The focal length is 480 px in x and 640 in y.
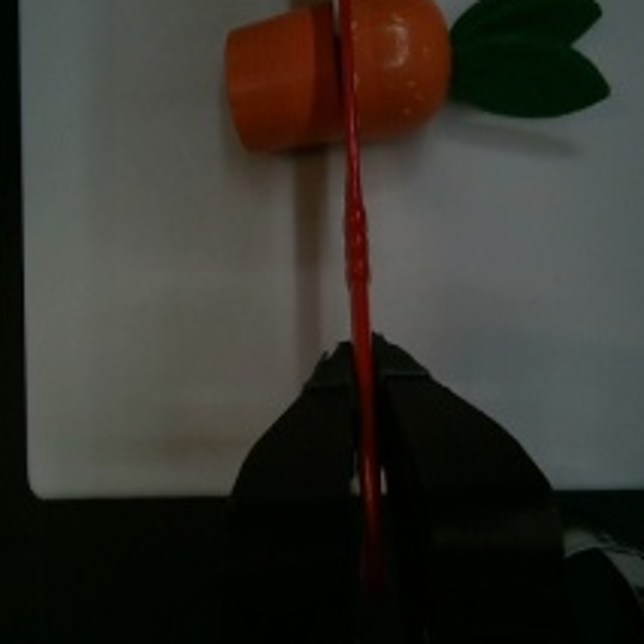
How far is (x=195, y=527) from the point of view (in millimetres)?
188

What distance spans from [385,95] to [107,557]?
16.9 cm

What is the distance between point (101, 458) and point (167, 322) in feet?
0.161

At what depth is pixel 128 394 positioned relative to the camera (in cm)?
19.3

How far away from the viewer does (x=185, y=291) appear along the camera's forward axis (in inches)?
7.54

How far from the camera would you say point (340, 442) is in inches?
3.59

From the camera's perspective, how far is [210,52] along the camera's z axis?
7.62 inches

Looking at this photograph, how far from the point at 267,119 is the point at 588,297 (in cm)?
12.7

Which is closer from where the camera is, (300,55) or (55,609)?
(300,55)

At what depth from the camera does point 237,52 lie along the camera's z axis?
158 millimetres

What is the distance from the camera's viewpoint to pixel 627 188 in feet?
0.566

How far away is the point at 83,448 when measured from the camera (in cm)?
19.5

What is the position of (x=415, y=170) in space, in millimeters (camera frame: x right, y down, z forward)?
(36, -44, 182)

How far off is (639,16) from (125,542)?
252mm

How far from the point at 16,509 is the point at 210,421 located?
8.6 centimetres

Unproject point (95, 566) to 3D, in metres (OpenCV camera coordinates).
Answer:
(-0.090, 0.073, 0.192)

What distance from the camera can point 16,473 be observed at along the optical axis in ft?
0.648

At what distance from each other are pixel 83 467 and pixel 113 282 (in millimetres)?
57

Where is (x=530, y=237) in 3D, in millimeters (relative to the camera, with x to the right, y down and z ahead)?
(79, -24, 176)

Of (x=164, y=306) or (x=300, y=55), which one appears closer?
(x=300, y=55)
